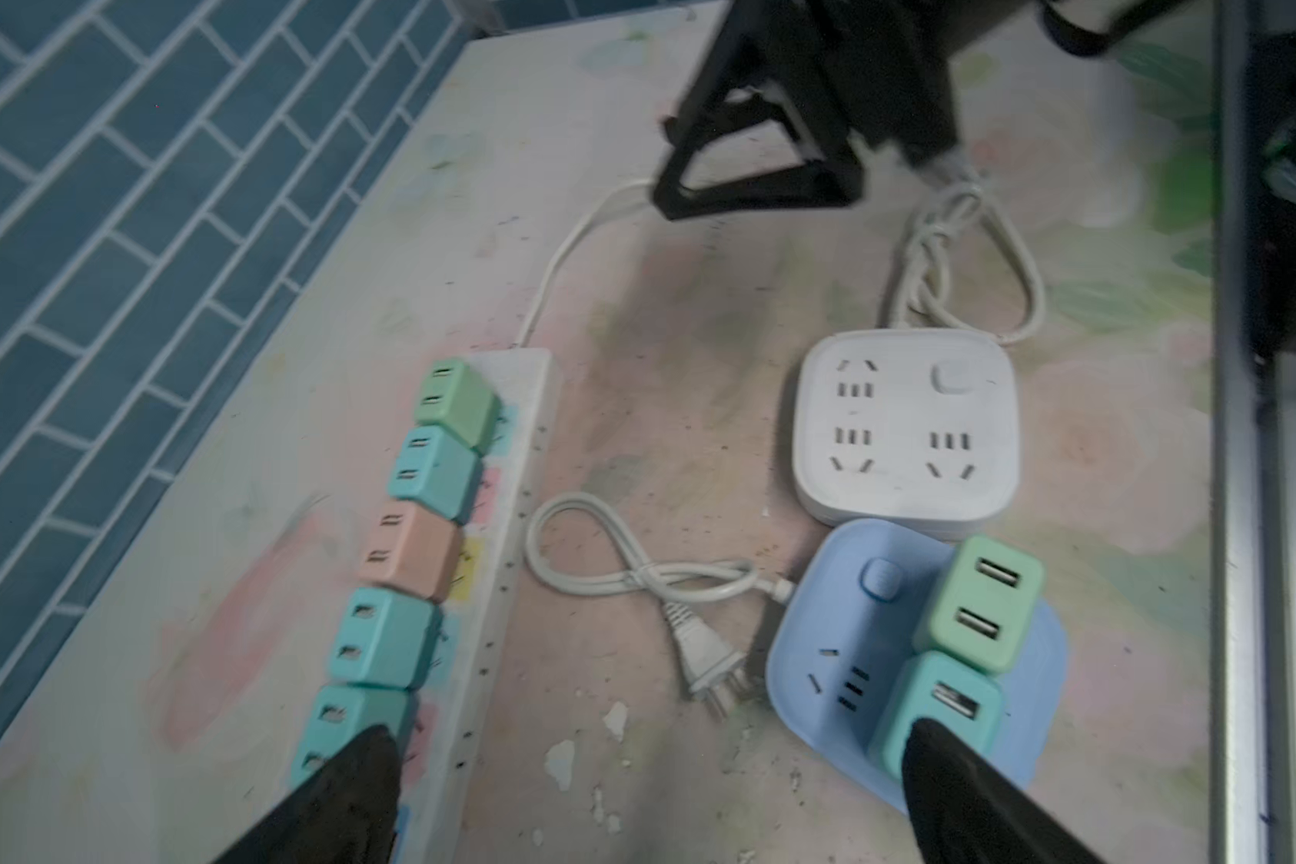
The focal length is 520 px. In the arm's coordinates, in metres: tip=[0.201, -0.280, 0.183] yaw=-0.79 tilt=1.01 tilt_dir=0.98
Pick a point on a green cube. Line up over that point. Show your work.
Green cube: pixel (978, 613)
Where the gripper would land: (757, 749)
Error right in the image: about 0.088 m
Error up in the image: about 0.036 m
Image right, in the arm's axes = (cos(yaw), sin(yaw)) = (cos(-0.79), sin(-0.79)) = (0.704, -0.710)
Image up, in the arm's axes = (-sin(yaw), cos(yaw)) = (0.710, 0.704)
Move = error right * image right + error up * image up = 0.088 * (0.704, -0.710) + 0.036 * (0.710, 0.704) = (0.088, -0.037) m
Goal = tip + move = (0.201, -0.280) + (0.088, -0.037) = (0.289, -0.317) m
Length of the move = sqrt(0.088^2 + (-0.037)^2) = 0.095 m
Lined up before moving (within 0.02 m)? 0.095 >= 0.02, so no
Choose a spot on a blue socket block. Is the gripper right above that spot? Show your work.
Blue socket block: pixel (838, 620)
Where the gripper would land: (757, 749)
Error right in the image: about 0.044 m
Error up in the image: about 0.045 m
Image right, in the arm's axes = (cos(yaw), sin(yaw)) = (cos(-0.79), sin(-0.79)) = (0.704, -0.710)
Image up, in the arm's axes = (-sin(yaw), cos(yaw)) = (0.710, 0.704)
Move = error right * image right + error up * image up = 0.044 * (0.704, -0.710) + 0.045 * (0.710, 0.704) = (0.063, 0.000) m
Goal = tip + move = (0.201, -0.280) + (0.063, 0.000) = (0.264, -0.280) m
Length of the move = sqrt(0.063^2 + 0.000^2) = 0.063 m
Lined up (within 0.02 m)? 0.063 >= 0.02, so no
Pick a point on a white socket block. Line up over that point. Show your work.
White socket block: pixel (907, 428)
Where the gripper would land: (757, 749)
Error right in the image: about 0.092 m
Error up in the image: about 0.127 m
Image right, in the arm's axes = (cos(yaw), sin(yaw)) = (cos(-0.79), sin(-0.79)) = (0.704, -0.710)
Image up, in the arm's axes = (-sin(yaw), cos(yaw)) = (0.710, 0.704)
Move = error right * image right + error up * image up = 0.092 * (0.704, -0.710) + 0.127 * (0.710, 0.704) = (0.155, 0.024) m
Goal = tip + move = (0.201, -0.280) + (0.155, 0.024) = (0.356, -0.256) m
Length of the move = sqrt(0.155^2 + 0.024^2) = 0.157 m
Lined up before moving (within 0.02 m)? 0.157 >= 0.02, so no
